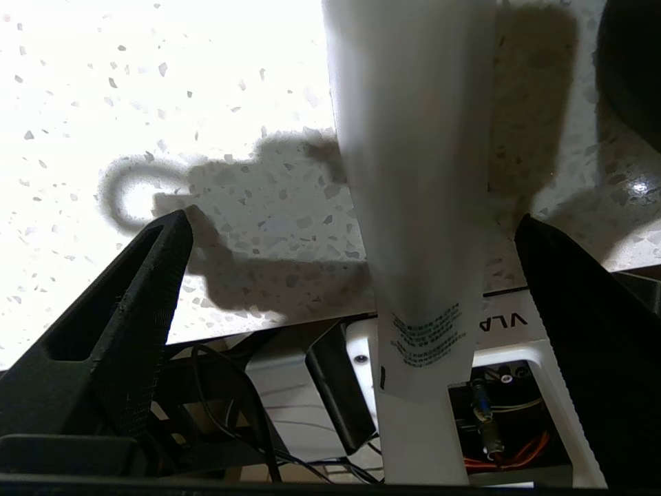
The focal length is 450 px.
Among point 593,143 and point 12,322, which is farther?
point 12,322

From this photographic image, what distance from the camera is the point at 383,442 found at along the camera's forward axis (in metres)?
0.265

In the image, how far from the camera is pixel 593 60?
104mm

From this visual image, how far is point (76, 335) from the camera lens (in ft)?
0.274

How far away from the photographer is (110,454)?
2.35 inches

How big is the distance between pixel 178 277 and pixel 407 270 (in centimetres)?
6.0

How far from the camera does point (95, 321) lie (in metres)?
0.087

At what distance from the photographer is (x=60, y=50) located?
106mm

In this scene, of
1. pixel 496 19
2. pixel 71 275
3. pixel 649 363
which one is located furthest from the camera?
pixel 71 275

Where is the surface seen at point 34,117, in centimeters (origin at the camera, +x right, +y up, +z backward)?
(-7.8, 3.4, -11.5)

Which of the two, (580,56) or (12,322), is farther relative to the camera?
(12,322)

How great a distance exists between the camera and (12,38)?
0.105 metres

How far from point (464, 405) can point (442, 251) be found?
326 mm

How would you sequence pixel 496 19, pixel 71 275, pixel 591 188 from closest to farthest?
pixel 496 19 < pixel 591 188 < pixel 71 275

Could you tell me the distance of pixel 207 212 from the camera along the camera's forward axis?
13.0cm

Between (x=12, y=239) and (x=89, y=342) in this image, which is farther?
(x=12, y=239)

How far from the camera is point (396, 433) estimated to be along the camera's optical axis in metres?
0.267

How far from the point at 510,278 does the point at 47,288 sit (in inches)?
5.96

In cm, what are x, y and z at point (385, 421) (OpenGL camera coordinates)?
(3.4, -10.8, -27.6)

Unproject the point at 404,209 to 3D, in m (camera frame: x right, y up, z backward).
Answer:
(0.018, 0.009, -0.110)

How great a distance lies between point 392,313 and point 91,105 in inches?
3.86

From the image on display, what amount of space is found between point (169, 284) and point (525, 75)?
0.323ft

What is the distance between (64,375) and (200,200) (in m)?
0.065
